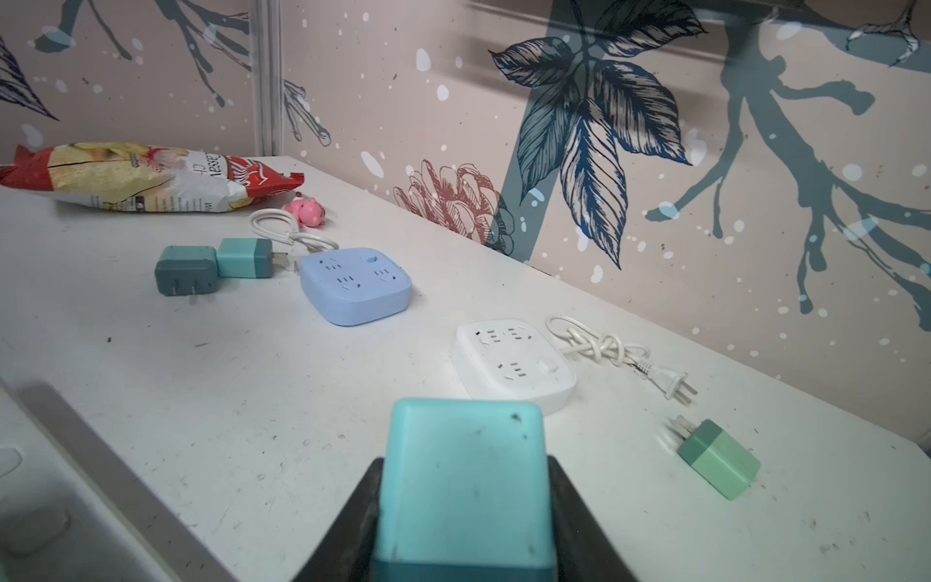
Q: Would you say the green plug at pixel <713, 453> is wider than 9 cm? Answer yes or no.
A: No.
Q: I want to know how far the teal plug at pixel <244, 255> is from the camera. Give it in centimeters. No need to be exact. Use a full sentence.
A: From the viewpoint of this photo, the teal plug at pixel <244, 255> is 33 cm away.
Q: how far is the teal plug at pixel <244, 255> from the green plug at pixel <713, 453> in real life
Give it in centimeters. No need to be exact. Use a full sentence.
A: As the crow flies, the green plug at pixel <713, 453> to the teal plug at pixel <244, 255> is 46 cm.
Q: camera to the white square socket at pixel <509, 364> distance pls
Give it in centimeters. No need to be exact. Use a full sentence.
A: Measured from the camera, the white square socket at pixel <509, 364> is 28 cm away.
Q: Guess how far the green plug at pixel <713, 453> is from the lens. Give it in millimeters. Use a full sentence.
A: The distance from the camera to the green plug at pixel <713, 453> is 266 mm.
